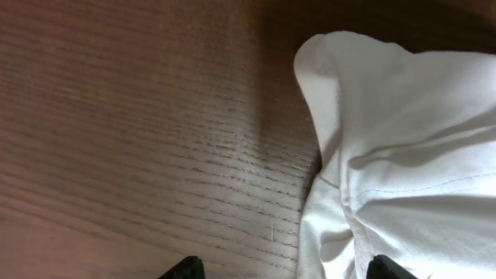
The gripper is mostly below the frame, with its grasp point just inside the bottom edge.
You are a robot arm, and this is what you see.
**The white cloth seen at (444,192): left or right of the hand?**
Right, that's it.

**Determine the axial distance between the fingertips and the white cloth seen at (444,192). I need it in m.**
Something like 0.046 m.

